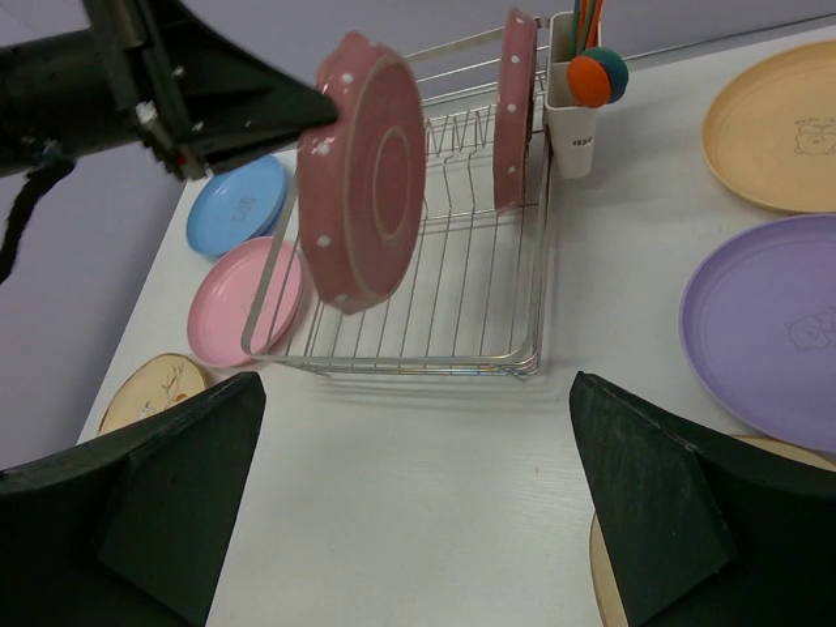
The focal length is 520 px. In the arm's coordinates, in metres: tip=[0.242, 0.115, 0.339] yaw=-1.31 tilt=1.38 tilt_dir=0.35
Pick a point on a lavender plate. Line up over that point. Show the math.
Lavender plate: pixel (764, 327)
Spot straight below the gripper: (599, 516)
Error right in the picture ≈ 0.156 m
Error up in the picture ≈ 0.137 m
Picture right, in the arm's axes = (cos(yaw), sin(yaw)) = (cos(-1.31), sin(-1.31)) = (0.258, -0.966)
Picture up, in the arm's axes = (-sin(yaw), cos(yaw)) = (0.966, 0.258)
Move = error right × picture right + error up × picture up = 0.156 × (0.258, -0.966) + 0.137 × (0.966, 0.258) = (0.173, -0.115) m
Goal = tip + move = (0.242, 0.115) + (0.173, -0.115) = (0.415, 0.000) m
Distance to move = √(0.173² + (-0.115)²) = 0.208 m
Already lined up (within 0.02 m)? 0.208 ≥ 0.02, so no
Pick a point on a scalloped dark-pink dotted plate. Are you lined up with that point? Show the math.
Scalloped dark-pink dotted plate: pixel (363, 170)
Spot straight below the gripper: (599, 516)
Error right in the picture ≈ -0.067 m
Error up in the picture ≈ 0.170 m
Picture right, in the arm's axes = (cos(yaw), sin(yaw)) = (cos(-1.31), sin(-1.31)) = (0.258, -0.966)
Picture up, in the arm's axes = (-sin(yaw), cos(yaw)) = (0.966, 0.258)
Move = error right × picture right + error up × picture up = -0.067 × (0.258, -0.966) + 0.170 × (0.966, 0.258) = (0.147, 0.109) m
Goal = tip + move = (0.242, 0.115) + (0.147, 0.109) = (0.389, 0.224) m
Distance to move = √(0.147² + 0.109²) = 0.183 m
Lined up (within 0.02 m)? 0.183 ≥ 0.02, so no
